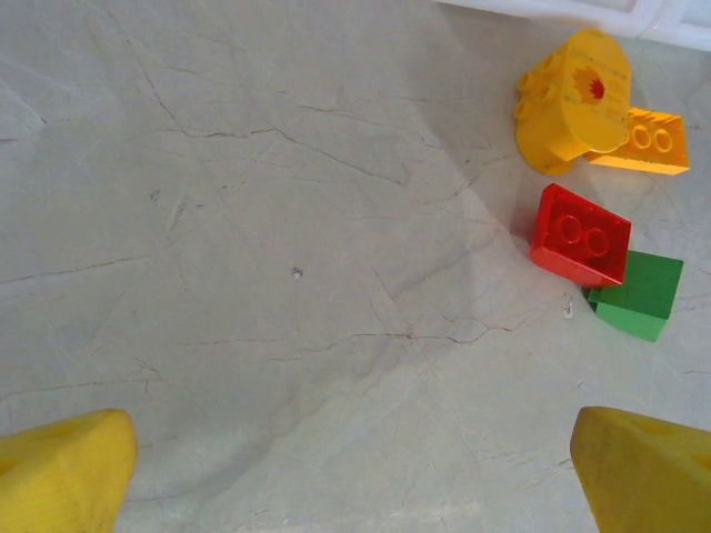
Is the horizontal gap from the green studded plastic brick near 636,305 to the left edge bigger than half the image width?
Options: yes | no
Answer: yes
If this image were spun half a turn, would the gripper appear left of the green studded plastic brick near 636,305?
Options: yes | no
Answer: no
